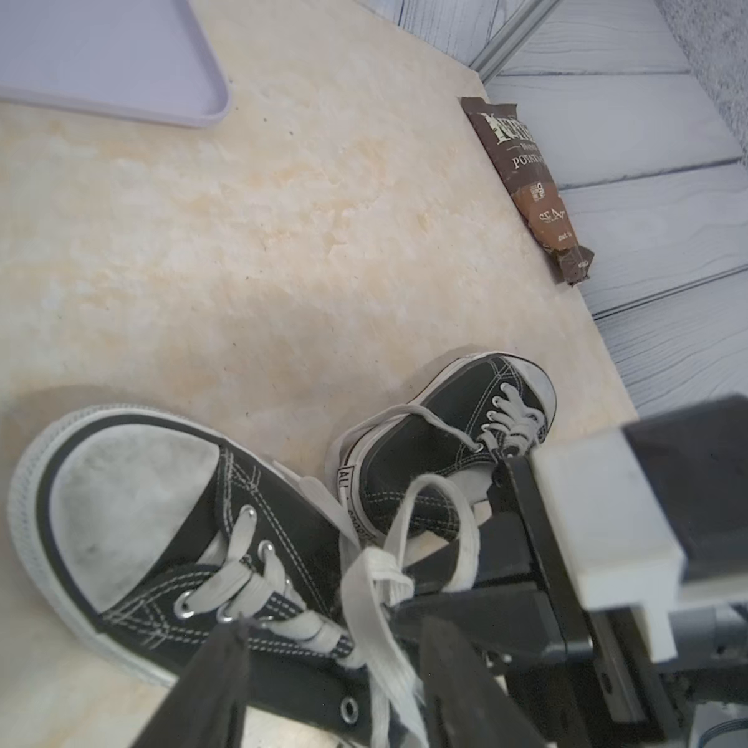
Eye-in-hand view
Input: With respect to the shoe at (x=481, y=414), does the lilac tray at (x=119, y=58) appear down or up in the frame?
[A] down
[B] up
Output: [B]
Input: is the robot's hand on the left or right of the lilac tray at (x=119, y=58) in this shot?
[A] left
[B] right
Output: [B]
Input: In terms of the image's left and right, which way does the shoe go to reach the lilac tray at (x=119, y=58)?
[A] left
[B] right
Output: [A]
